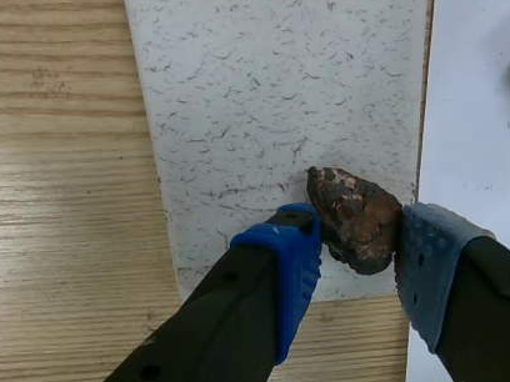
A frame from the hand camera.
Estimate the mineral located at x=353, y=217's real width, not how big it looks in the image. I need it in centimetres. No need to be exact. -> Approximately 2 cm.
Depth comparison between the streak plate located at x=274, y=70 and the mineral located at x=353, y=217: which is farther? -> My answer is the mineral.
